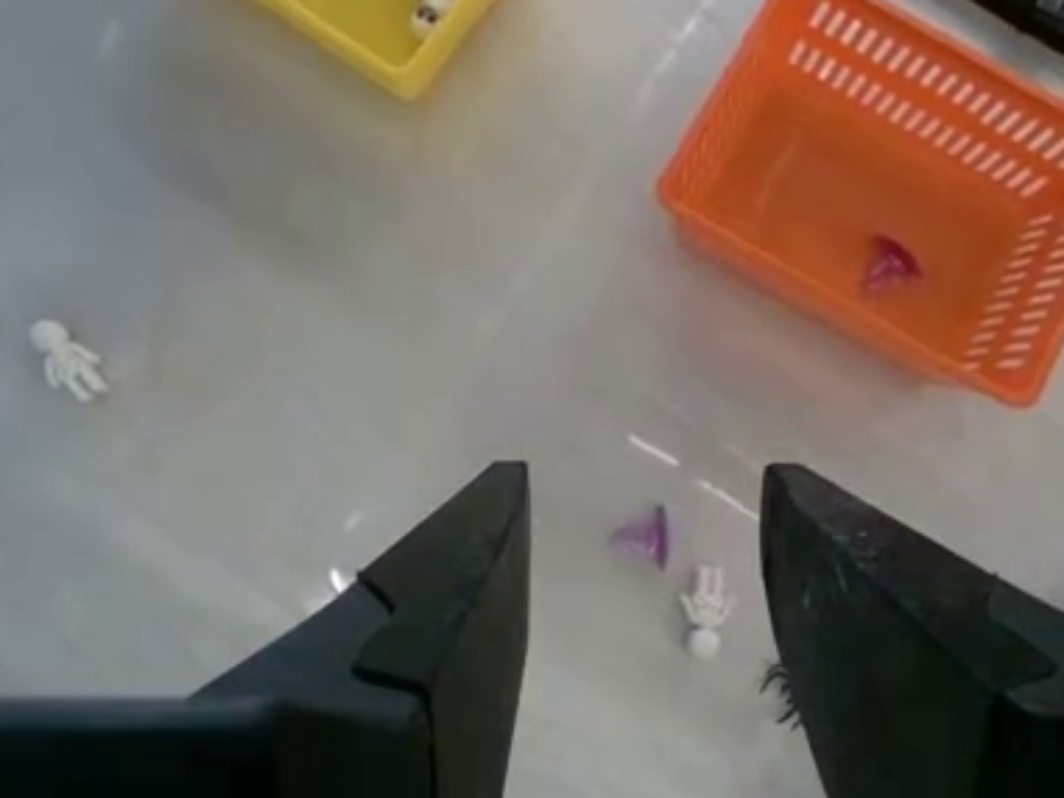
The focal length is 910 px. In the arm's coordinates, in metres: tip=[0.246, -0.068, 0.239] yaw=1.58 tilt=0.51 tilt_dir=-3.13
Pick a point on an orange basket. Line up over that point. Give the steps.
Orange basket: at (911, 177)
Where the gripper would land: (605, 505)
Error right in the image: about 0.129 m
Error up in the image: about 0.138 m
Image right, in the arm's axes = (cos(yaw), sin(yaw)) = (cos(1.58), sin(1.58)) = (-0.009, 1.000)
Image up, in the arm's axes = (-sin(yaw), cos(yaw)) = (-1.000, -0.009)
Move = error right * image right + error up * image up = 0.129 * (-0.009, 1.000) + 0.138 * (-1.000, -0.009) = (-0.139, 0.128) m
New position = tip + move = (0.246, -0.068) + (-0.139, 0.128) = (0.107, 0.060) m
Length of the move = sqrt((-0.139)^2 + 0.128^2) = 0.189 m
Already lined up (within 0.02 m)? 0.189 >= 0.02, so no
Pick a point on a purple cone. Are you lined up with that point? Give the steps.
Purple cone: at (646, 534)
Where the gripper would land: (605, 505)
Error right in the image: about 0.017 m
Error up in the image: about -0.011 m
Image right, in the arm's axes = (cos(yaw), sin(yaw)) = (cos(1.58), sin(1.58)) = (-0.009, 1.000)
Image up, in the arm's axes = (-sin(yaw), cos(yaw)) = (-1.000, -0.009)
Move = error right * image right + error up * image up = 0.017 * (-0.009, 1.000) + (-0.011) * (-1.000, -0.009) = (0.011, 0.017) m
New position = tip + move = (0.246, -0.068) + (0.011, 0.017) = (0.257, -0.051) m
Length of the move = sqrt(0.011^2 + 0.017^2) = 0.02025 m
Lined up (within 0.02 m)? 0.02025 >= 0.02, so no
